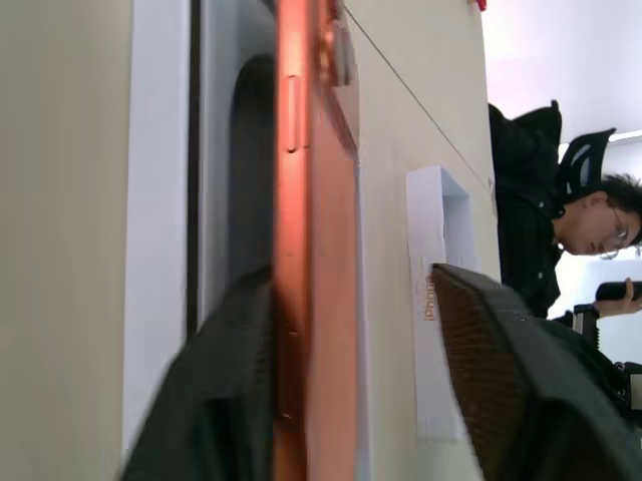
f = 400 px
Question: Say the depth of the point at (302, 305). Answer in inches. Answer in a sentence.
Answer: The point at (302, 305) sits 3 inches from the camera.

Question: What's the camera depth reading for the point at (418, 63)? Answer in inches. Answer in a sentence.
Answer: In this image, the depth of the point at (418, 63) is roughly 14 inches.

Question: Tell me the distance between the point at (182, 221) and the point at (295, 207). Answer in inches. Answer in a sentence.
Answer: Taking depth into account, the point at (182, 221) and the point at (295, 207) are 1 inch apart.

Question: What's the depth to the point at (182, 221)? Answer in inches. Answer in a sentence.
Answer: The depth of the point at (182, 221) is 4 inches.

